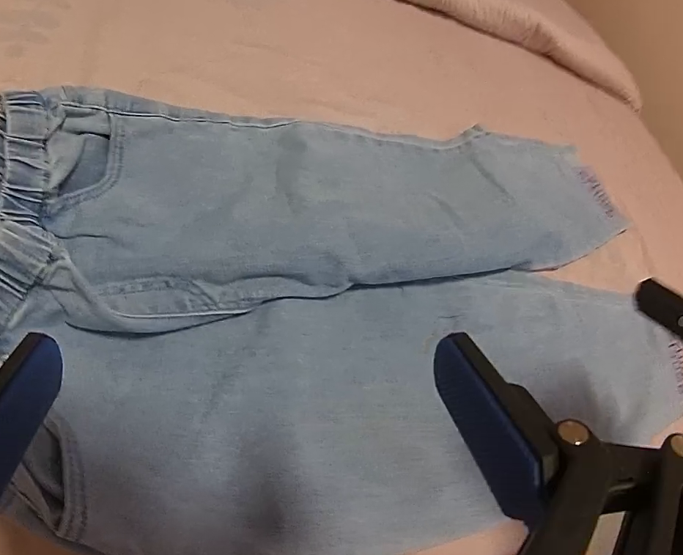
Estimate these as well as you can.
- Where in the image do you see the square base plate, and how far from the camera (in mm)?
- No square base plate in view, so I can't say.
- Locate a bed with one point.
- (179, 37)
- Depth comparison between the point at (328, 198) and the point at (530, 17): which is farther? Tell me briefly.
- The point at (530, 17).
